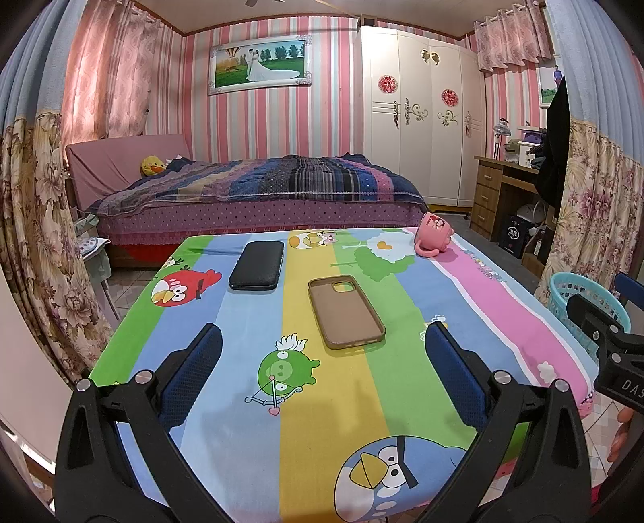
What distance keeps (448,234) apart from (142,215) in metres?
1.489

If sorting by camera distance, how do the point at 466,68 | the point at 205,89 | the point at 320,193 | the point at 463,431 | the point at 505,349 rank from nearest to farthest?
the point at 463,431 → the point at 505,349 → the point at 320,193 → the point at 466,68 → the point at 205,89

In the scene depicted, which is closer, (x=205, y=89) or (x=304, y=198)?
(x=304, y=198)

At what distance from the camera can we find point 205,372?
8.7cm

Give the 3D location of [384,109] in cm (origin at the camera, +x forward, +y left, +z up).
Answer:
(219.7, -64.2, 151.1)

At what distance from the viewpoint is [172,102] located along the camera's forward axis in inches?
91.92

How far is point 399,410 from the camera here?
196mm

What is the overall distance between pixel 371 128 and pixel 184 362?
2640 mm

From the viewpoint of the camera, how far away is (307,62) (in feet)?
7.869

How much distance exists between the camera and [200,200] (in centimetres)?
116.2

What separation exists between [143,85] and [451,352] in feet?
9.731

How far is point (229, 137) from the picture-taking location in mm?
2782

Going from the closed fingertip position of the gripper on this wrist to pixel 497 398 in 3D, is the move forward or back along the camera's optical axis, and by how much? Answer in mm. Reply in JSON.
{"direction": "back", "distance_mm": 79}

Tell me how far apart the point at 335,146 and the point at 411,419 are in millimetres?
3131

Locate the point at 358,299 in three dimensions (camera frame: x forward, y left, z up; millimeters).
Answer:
(355, -52, -64)

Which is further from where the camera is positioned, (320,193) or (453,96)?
(453,96)

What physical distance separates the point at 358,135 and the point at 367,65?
939 millimetres

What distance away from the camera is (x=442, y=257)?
48.0 centimetres

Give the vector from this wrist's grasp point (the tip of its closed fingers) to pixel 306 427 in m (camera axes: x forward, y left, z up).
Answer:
(0.054, 0.014, -0.119)

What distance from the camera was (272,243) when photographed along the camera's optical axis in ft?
1.642

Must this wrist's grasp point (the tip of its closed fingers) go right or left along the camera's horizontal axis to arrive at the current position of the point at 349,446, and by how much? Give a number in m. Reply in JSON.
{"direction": "right", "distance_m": 0.023}

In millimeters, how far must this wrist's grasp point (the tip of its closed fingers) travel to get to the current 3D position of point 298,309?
218

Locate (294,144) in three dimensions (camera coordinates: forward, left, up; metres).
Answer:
(2.882, 0.344, 1.396)

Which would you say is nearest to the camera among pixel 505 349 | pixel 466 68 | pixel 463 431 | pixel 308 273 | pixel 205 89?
pixel 463 431

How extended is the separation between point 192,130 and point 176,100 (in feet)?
1.787

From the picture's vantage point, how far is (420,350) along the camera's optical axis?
26.5cm

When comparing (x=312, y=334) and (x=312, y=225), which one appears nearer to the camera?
(x=312, y=334)
